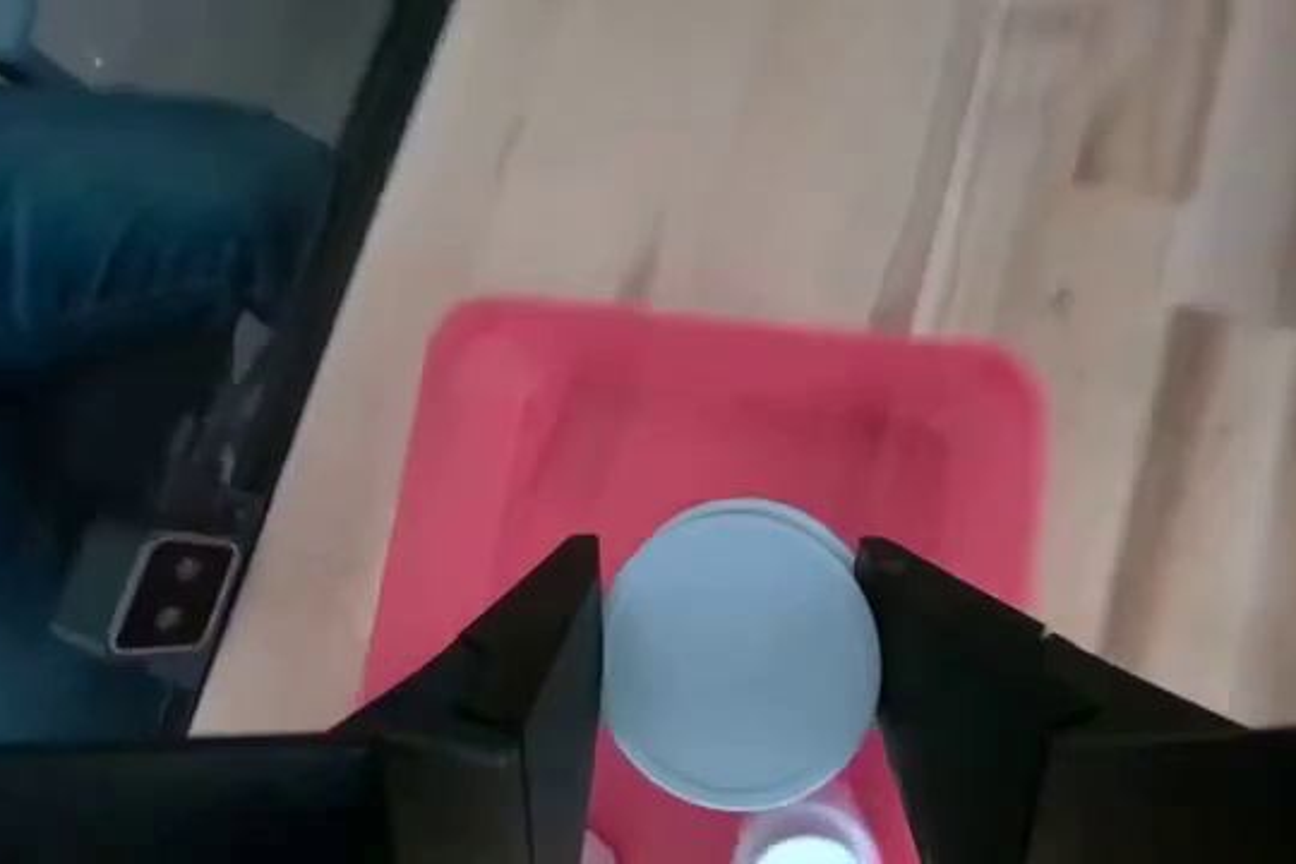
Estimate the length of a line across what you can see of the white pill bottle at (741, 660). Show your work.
Physical size ≈ 3.6 cm
Opposite edges: (741, 500), (741, 810)
Size in the image = 810 − 500 = 310 px
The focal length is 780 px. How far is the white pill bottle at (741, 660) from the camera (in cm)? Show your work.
Depth = focal length × physical size / size in the image = 780 × 3.6 / 310 = 9.1 cm
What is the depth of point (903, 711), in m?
0.085
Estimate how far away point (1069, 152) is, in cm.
29.6
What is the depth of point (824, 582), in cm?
9.0
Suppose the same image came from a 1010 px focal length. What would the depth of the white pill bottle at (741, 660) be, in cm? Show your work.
Depth = focal length × physical size / size in the image = 1010 × 3.6 / 310 = 11.7 cm
